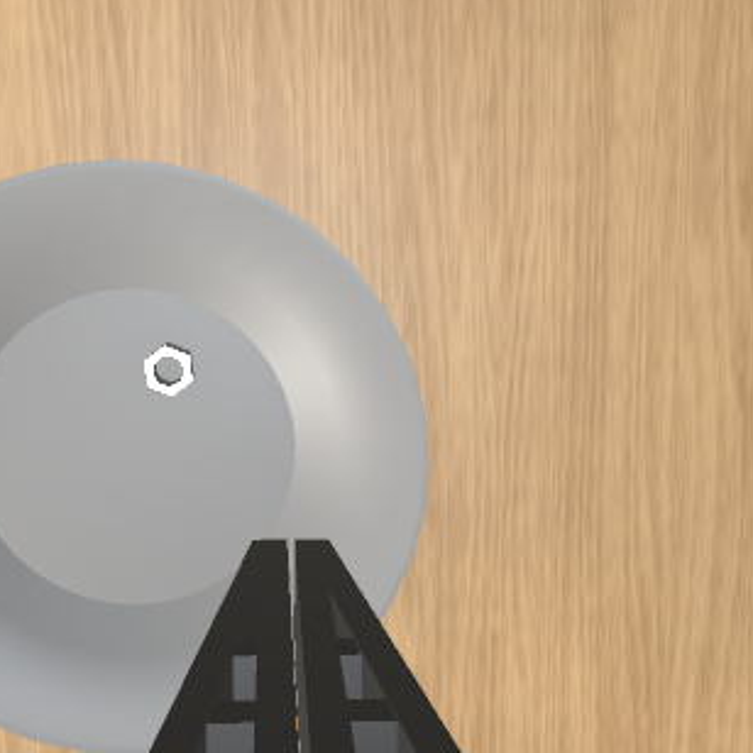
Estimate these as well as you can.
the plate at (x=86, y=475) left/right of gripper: left
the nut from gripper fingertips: 165 millimeters
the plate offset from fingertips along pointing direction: 167 millimeters
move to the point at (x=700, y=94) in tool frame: right: 123 millimeters, up: 76 millimeters and forward: 166 millimeters
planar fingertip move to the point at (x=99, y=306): left: 52 millimeters and up: 15 millimeters
